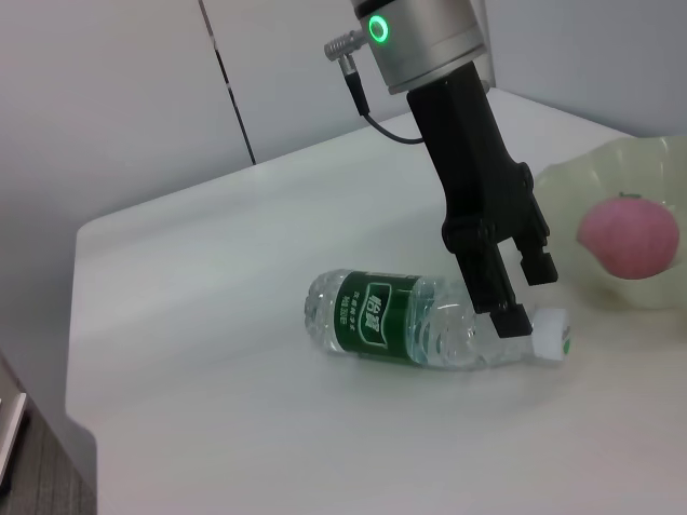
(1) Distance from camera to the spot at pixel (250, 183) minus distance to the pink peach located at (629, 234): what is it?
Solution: roughly 38.4 centimeters
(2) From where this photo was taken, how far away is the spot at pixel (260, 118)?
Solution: roughly 88.0 centimeters
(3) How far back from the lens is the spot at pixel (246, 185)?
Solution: roughly 83.0 centimeters
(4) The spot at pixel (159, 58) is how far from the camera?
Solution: roughly 80.1 centimeters
